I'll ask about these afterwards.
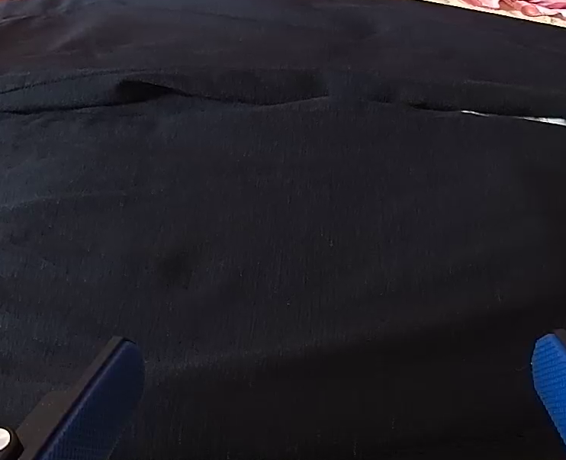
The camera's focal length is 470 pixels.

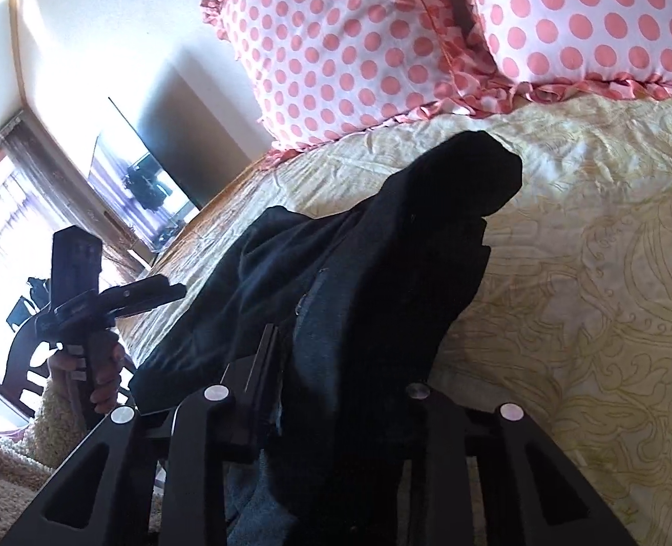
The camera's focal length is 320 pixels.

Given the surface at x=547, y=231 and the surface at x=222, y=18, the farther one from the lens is the surface at x=222, y=18.
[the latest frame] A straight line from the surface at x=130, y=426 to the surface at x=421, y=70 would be 18 inches long.
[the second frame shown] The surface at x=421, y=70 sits 14 inches from the camera.
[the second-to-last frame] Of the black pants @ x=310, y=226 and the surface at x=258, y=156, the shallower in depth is the black pants @ x=310, y=226.
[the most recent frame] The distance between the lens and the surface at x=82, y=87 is 29 inches.
